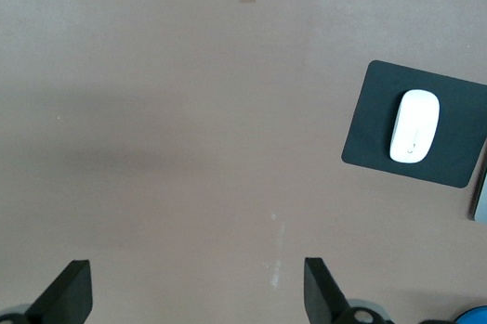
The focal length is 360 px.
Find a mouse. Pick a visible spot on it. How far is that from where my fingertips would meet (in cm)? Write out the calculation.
Where the fingertips would meet: at (199, 265), depth ≈ 16.4 cm
Mouse: at (414, 127), depth ≈ 52.4 cm
Forward = object depth − fingertip depth = 52.4 − 16.4 = 36.0 cm
Right of the fingertips ≈ 29.2 cm
Down from the fingertips ≈ -6.5 cm
Straight-line distance = √(forward² + right² + down²) = √(36.0² + 29.2² + (-6.5)²) = 46.8 cm
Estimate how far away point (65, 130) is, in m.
0.57
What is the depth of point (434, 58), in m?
0.53
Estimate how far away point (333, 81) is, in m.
0.54
